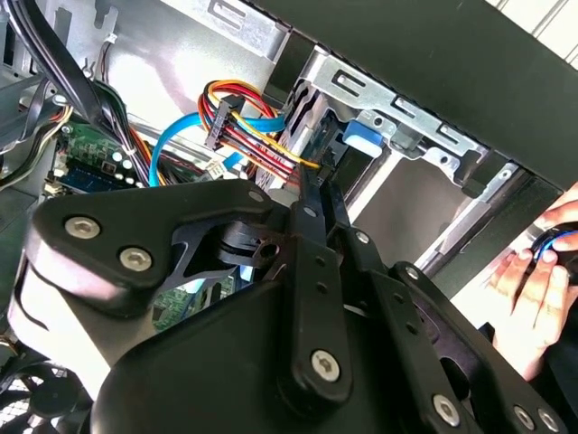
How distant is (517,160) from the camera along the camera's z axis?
14.0cm

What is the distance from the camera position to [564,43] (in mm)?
283

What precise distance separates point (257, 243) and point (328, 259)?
28 millimetres

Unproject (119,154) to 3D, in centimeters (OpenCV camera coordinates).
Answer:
(-13.8, -5.0, 29.2)

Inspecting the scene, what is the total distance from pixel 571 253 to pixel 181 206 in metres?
0.388

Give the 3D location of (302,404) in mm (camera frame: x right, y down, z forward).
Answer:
(2, 33, 61)

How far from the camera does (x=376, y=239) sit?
0.261 m

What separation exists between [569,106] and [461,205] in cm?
6.1

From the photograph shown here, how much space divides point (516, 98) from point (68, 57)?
188 mm

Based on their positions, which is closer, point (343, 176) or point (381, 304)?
point (381, 304)

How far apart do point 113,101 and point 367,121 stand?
165 mm

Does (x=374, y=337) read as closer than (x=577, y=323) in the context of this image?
Yes

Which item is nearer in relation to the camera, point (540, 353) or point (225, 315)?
point (225, 315)

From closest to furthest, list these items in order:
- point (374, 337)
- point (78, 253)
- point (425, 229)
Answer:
point (78, 253), point (374, 337), point (425, 229)

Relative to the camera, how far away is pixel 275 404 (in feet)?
0.204

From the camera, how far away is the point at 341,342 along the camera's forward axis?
72 mm

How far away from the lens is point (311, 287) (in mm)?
83

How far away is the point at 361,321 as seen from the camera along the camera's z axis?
9.1cm

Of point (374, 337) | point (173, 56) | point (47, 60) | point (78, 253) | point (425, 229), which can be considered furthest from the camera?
point (173, 56)

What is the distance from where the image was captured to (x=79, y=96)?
17.3 centimetres

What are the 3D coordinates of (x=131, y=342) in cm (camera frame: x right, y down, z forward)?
(-2.9, 2.4, 6.7)

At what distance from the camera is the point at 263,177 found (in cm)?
21.3

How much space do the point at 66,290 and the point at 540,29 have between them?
1.170 ft
